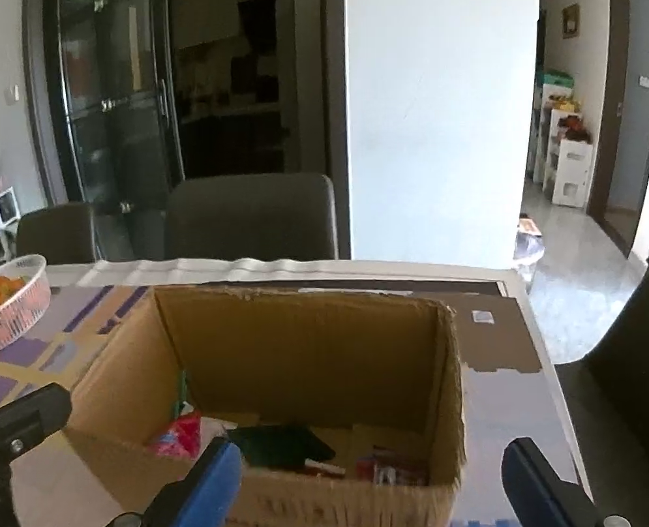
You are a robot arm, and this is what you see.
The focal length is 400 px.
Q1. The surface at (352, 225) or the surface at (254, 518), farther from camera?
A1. the surface at (352, 225)

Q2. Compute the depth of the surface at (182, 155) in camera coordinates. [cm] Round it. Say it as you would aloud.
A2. one hundred sixty-one centimetres

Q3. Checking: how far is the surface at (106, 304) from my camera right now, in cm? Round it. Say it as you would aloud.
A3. sixty-one centimetres

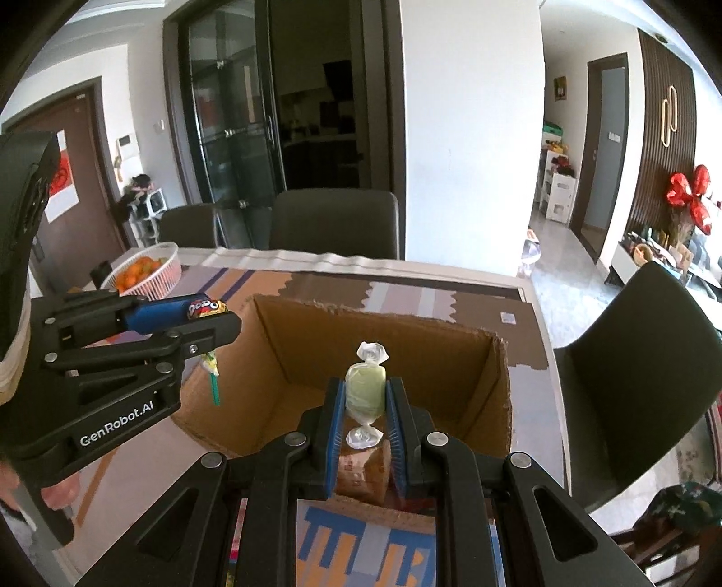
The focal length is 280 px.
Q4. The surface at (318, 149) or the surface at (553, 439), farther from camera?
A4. the surface at (318, 149)

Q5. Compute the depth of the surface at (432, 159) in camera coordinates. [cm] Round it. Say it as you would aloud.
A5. one hundred six centimetres

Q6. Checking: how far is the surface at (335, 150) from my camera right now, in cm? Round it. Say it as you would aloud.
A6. two hundred ninety centimetres

